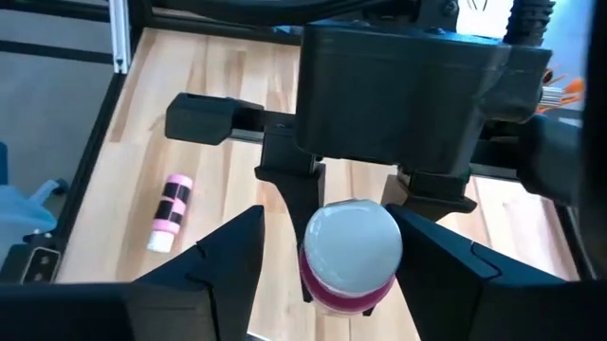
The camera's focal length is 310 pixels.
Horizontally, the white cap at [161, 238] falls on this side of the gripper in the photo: left
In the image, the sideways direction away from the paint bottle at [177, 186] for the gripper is right.
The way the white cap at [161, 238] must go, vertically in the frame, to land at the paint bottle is up.
